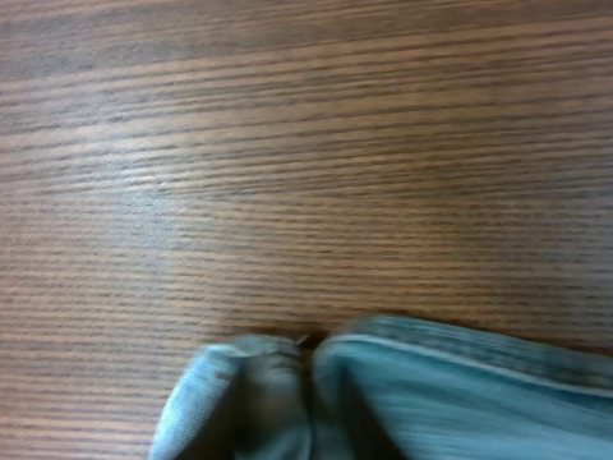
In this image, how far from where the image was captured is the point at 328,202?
105 mm

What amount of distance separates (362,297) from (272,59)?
64mm

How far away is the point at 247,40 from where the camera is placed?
0.340 feet

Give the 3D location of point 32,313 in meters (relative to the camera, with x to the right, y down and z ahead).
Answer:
(-0.076, 0.023, 0.113)

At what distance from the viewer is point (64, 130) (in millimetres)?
108

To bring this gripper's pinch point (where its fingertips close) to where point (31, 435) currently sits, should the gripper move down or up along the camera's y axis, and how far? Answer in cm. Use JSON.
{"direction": "down", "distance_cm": 2.5}

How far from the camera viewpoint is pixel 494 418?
0.102 m

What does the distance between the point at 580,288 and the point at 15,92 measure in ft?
0.507

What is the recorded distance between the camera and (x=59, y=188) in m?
0.110

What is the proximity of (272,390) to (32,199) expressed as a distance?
0.082m

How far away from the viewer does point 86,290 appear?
111 mm

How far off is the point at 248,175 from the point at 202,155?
0.013 m

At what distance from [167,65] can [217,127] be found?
0.067ft

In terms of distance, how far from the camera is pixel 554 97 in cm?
10.0

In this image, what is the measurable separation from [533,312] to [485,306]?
1.2cm

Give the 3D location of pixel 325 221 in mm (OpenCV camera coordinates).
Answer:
(5, -2, 106)

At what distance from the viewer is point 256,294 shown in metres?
0.108

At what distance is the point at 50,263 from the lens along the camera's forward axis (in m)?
0.111

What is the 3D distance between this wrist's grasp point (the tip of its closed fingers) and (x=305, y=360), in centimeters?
0.9

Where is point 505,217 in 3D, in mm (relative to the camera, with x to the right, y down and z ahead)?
(49, -3, 103)

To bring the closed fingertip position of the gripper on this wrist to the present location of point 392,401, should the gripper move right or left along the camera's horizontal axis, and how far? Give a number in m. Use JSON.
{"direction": "right", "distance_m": 0.024}

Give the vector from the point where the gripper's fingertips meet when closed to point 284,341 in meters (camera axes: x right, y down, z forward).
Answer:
(-0.003, -0.005, 0.012)
